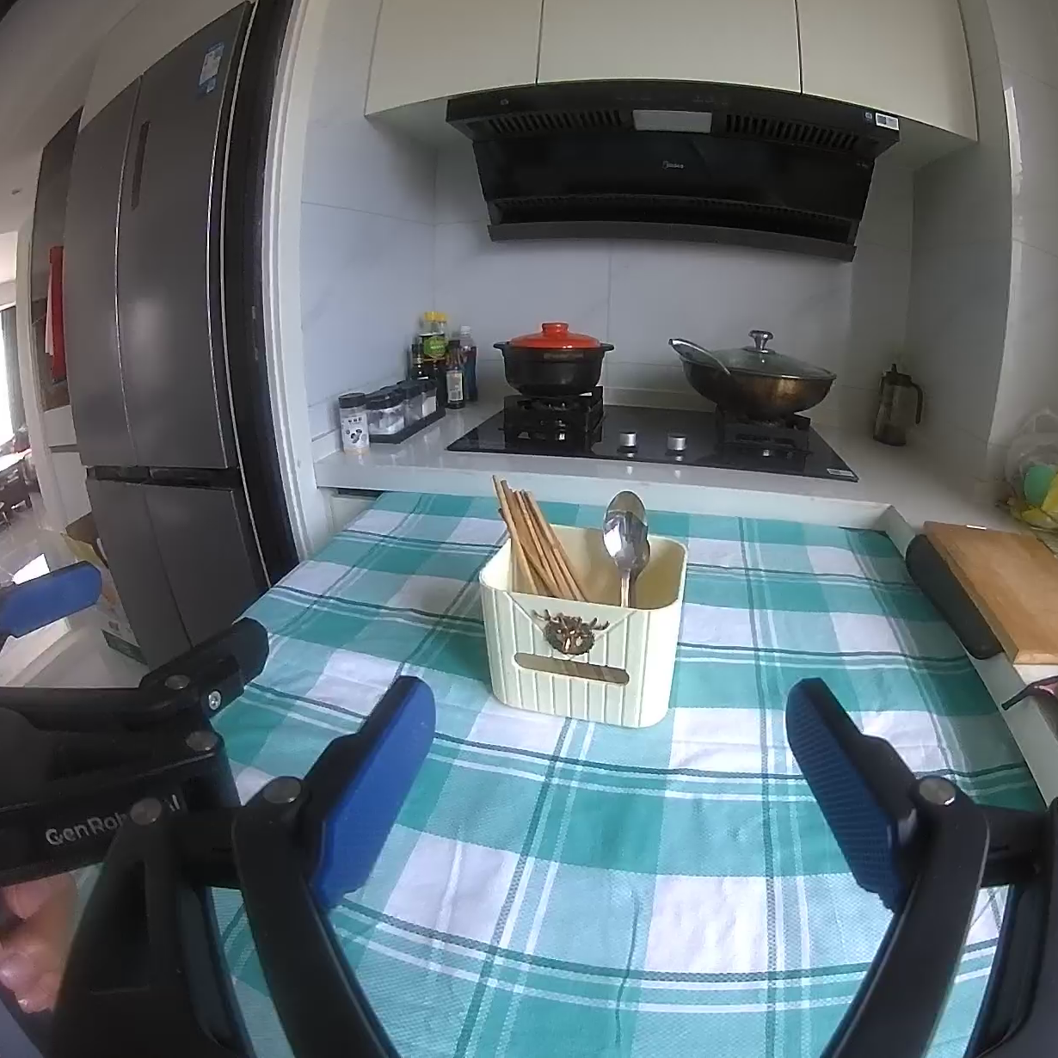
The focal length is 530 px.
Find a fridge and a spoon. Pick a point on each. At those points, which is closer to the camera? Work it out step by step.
Fridge: pixel (169, 415), depth ~ 84.3 cm
Spoon: pixel (624, 524), depth ~ 47.9 cm
Compare the depths: 47.9 < 84.3
Closer: spoon
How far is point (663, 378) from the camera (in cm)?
132.5
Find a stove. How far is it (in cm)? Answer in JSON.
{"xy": [585, 427], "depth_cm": 105.0}
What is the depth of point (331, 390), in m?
0.919
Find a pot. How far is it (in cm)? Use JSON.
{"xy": [757, 384], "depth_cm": 91.4}
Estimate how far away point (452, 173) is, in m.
1.144
